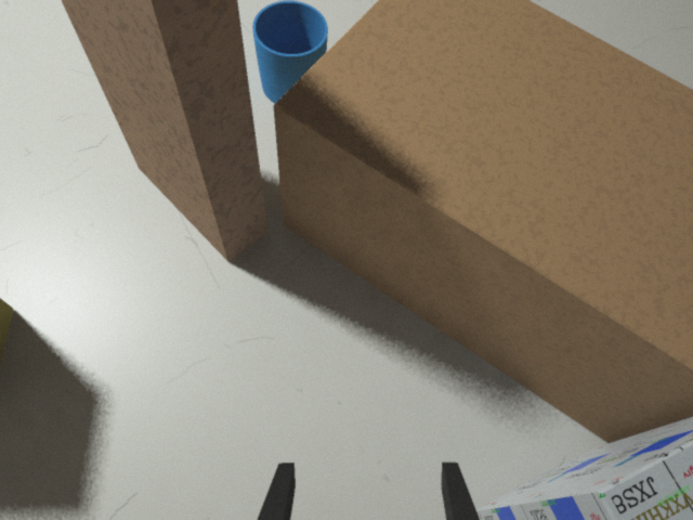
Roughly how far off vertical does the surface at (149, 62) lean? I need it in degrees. Approximately 0°
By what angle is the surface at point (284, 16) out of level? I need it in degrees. Approximately 88°
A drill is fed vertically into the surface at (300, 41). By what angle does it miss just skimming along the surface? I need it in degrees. Approximately 3°
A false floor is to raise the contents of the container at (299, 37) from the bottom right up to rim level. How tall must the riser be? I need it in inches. Approximately 1.5 in
